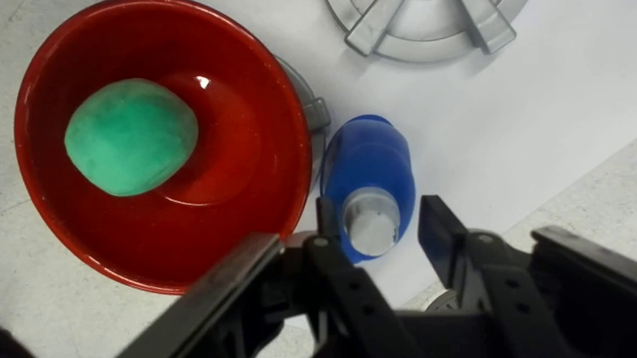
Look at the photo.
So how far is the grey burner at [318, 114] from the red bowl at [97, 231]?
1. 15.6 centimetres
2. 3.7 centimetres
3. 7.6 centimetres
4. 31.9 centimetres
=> 1. 15.6 centimetres
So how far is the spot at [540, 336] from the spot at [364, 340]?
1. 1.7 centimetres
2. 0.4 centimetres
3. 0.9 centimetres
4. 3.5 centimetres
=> 4. 3.5 centimetres
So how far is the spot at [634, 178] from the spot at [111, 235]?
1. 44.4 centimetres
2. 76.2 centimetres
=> 2. 76.2 centimetres
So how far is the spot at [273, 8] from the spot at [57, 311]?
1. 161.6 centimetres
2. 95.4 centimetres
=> 2. 95.4 centimetres
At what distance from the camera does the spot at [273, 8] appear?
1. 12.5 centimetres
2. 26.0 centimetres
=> 2. 26.0 centimetres
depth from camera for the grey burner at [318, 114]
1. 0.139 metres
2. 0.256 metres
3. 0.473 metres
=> 2. 0.256 metres
